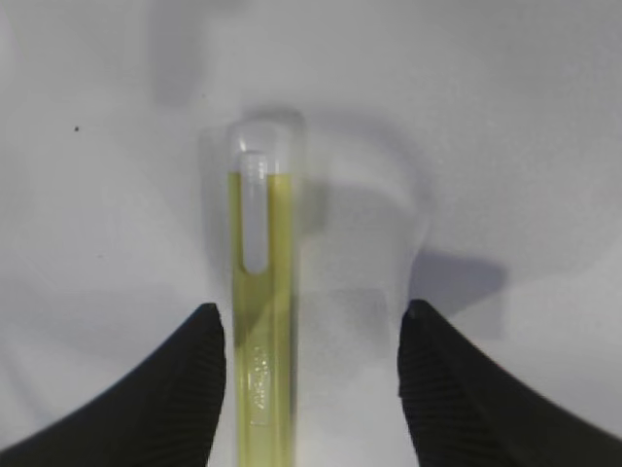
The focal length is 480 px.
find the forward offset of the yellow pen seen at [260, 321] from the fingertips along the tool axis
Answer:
0.008 m
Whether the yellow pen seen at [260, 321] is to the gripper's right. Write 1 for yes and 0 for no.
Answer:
0
